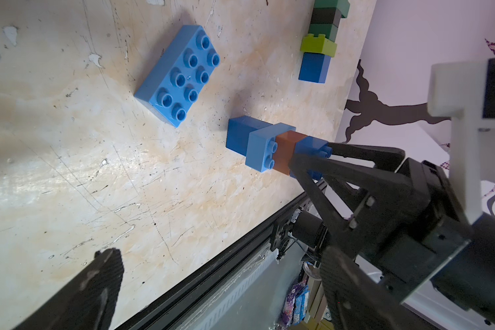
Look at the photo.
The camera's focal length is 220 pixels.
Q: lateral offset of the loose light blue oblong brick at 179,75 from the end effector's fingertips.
Left: 2.6 cm

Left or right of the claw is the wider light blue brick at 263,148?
Right

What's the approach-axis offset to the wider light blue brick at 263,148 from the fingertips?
Approximately 11.1 cm

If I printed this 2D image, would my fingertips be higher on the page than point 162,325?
Yes

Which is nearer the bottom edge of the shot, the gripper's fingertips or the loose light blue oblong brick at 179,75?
The gripper's fingertips

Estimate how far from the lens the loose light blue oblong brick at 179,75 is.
Approximately 14.9 cm

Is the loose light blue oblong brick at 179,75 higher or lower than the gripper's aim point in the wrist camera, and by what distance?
Up: 5.5 cm

